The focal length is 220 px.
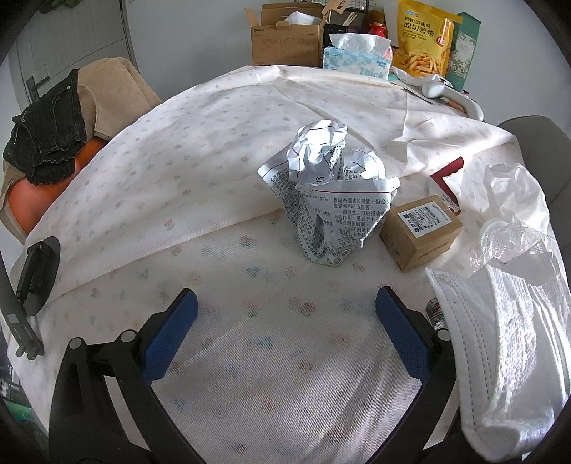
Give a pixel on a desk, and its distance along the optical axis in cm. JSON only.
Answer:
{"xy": [200, 150], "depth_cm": 19.7}

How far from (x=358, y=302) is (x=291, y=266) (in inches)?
1.72

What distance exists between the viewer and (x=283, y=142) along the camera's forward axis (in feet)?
0.649

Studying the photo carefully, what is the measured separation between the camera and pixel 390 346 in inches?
3.77

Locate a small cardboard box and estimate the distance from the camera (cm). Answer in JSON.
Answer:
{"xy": [421, 230], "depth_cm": 10.6}

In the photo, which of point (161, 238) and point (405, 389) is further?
point (161, 238)

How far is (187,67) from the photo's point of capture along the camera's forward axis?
94.1 cm

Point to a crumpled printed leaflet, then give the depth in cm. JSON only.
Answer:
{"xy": [326, 192], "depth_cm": 9.6}

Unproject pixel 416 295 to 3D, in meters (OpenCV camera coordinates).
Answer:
(0.079, 0.041, 0.112)

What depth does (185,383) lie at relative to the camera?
8.4 cm

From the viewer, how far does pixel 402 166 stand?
0.542 feet

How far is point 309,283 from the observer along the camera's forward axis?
0.393ft

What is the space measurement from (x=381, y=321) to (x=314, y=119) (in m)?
0.216

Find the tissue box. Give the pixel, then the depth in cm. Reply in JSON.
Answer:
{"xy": [357, 58], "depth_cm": 32.2}

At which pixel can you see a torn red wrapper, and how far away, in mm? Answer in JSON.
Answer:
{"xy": [442, 175], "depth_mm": 168}

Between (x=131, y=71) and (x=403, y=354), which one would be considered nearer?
(x=403, y=354)

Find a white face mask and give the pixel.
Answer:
[499,364]

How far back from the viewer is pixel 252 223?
5.66 inches

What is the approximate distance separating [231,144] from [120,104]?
364mm

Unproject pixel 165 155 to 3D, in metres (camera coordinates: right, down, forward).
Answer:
(-0.126, -0.076, 0.196)

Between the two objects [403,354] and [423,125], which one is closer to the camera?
[403,354]

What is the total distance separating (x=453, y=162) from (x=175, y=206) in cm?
27.3

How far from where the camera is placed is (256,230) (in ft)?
0.461
